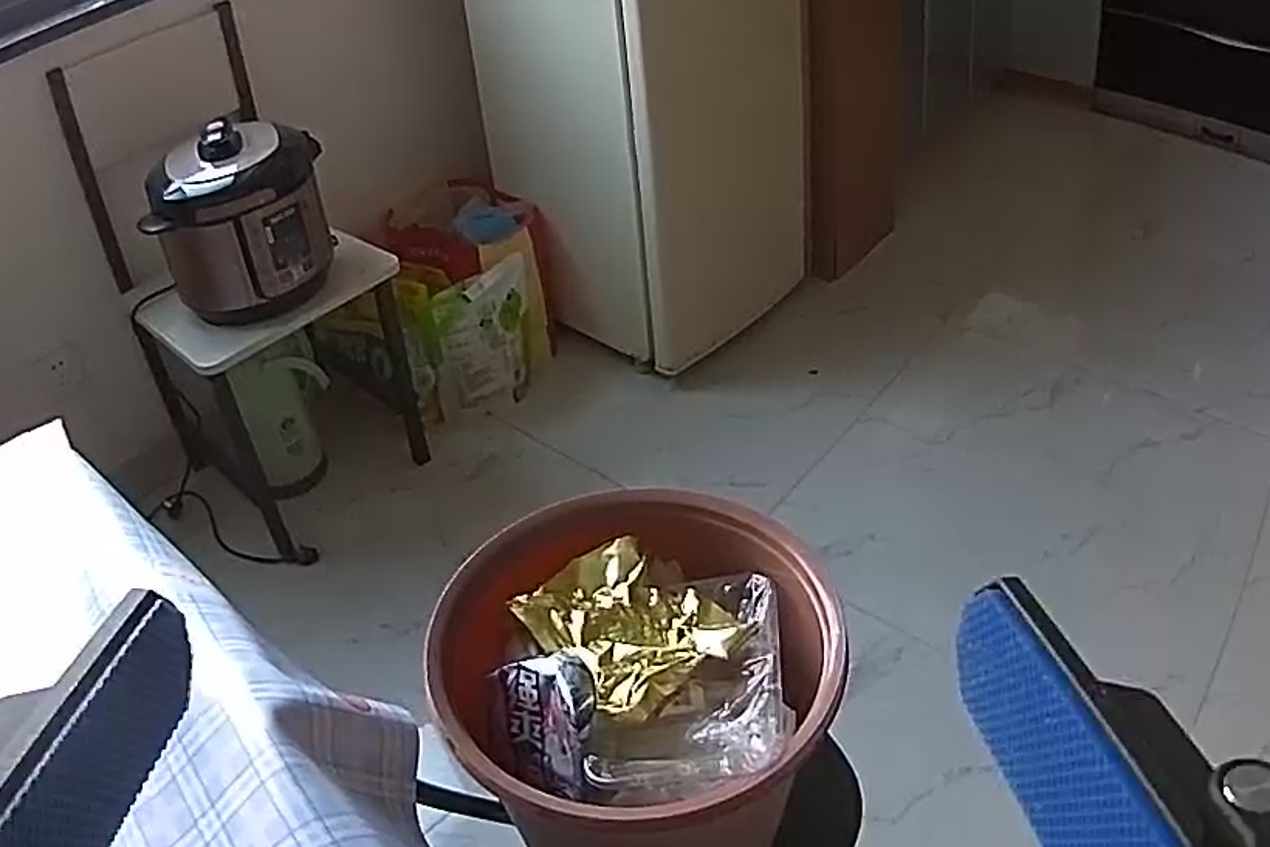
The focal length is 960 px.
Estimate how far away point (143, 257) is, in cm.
163.7
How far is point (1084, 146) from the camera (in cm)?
261.3
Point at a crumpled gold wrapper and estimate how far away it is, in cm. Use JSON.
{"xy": [637, 629], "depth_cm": 60.1}
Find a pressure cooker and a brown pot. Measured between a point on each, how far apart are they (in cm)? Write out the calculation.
Pressure cooker: pixel (242, 226), depth ≈ 135.2 cm
Brown pot: pixel (652, 838), depth ≈ 48.1 cm
Difference in the image plane ≈ 68.2 cm
Depth difference = 135.2 − 48.1 = 87.1 cm
Total distance = √(difference in the image plane² + depth difference²) = √(68.2² + 87.1²) = 110.6 cm
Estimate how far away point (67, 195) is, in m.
1.50
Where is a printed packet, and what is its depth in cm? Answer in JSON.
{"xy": [544, 722], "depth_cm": 54.4}
